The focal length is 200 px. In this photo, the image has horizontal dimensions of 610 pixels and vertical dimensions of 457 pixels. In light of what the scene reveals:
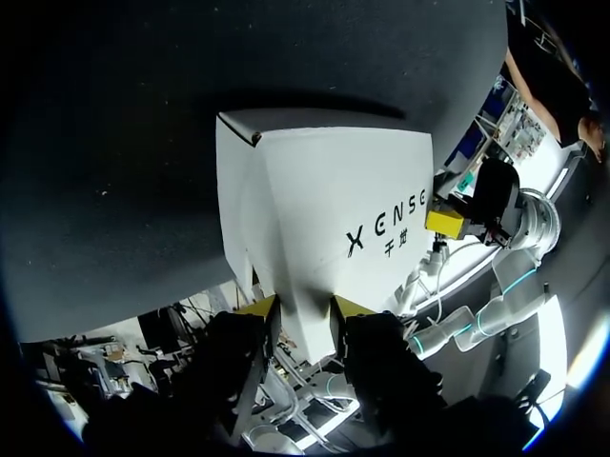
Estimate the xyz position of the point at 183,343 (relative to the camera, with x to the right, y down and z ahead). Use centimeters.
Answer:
(-85.4, 83.0, 101.9)

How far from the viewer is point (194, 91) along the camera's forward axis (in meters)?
0.067

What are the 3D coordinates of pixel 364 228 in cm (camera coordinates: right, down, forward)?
(3.4, 0.3, 11.4)

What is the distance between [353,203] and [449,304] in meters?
5.505

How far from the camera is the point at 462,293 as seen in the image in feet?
11.729

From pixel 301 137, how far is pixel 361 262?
86 millimetres

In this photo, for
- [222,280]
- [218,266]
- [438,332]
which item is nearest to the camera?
[218,266]

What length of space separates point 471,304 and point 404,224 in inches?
202.47

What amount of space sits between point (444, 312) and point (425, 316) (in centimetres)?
75.8

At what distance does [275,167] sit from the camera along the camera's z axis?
0.225 feet

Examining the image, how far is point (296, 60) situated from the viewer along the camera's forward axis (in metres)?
0.082

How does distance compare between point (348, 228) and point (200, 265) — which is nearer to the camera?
point (348, 228)

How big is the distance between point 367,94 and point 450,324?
648mm

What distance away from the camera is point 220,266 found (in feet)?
0.659

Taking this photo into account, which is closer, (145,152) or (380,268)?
(145,152)

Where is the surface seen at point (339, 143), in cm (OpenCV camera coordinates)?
(1.5, -3.6, 8.3)

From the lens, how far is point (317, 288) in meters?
0.104

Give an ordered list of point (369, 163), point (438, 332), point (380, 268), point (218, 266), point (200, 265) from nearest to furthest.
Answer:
1. point (369, 163)
2. point (380, 268)
3. point (200, 265)
4. point (218, 266)
5. point (438, 332)

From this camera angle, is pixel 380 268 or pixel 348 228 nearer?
pixel 348 228

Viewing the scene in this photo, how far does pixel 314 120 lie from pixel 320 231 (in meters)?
0.052

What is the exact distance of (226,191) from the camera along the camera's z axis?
109 millimetres

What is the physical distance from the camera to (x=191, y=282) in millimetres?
188

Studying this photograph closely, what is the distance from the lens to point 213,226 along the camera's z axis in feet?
0.489
